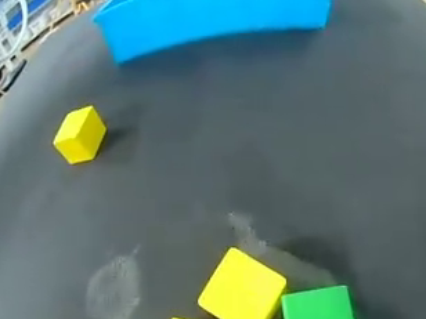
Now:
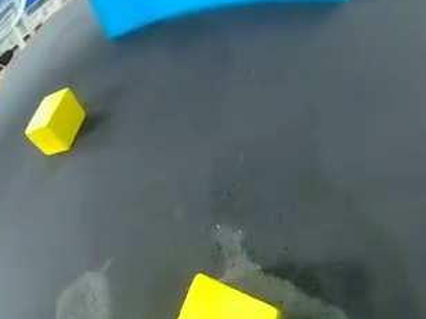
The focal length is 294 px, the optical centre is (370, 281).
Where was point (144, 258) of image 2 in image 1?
[169, 243]
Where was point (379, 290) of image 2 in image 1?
[361, 258]
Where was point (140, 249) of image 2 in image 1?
[165, 236]
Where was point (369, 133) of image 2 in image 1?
[348, 140]
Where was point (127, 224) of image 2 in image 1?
[153, 217]
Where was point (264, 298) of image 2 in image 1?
[272, 267]
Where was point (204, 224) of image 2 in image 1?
[220, 214]
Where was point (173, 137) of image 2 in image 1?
[189, 147]
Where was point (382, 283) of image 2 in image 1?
[363, 253]
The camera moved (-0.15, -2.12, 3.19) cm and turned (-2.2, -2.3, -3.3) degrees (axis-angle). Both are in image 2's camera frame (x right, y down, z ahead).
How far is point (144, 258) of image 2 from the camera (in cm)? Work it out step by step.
Match in image 1: (169, 243)
Lens distortion: too large to triangulate
Estimated depth ≈ 9.9 cm
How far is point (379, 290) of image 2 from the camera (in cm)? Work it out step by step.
Match in image 1: (361, 258)
Lens distortion: small
Corrected for the turn = (361, 258) rotated by (2.2, 2.3, 3.3) degrees = (374, 246)
Parallax in y = 246 - 290 = -44 px
Pixels from centre = 246 - 281 = -35 px
Depth = (focal length · move down - pixels from centre · move ahead) / parallax = (294 · (-2.12) - (-35) · 3.19) / (-44) = (-623.28 - (-111.65)) / (-44) = -511.63 / (-44) = 11.6 cm
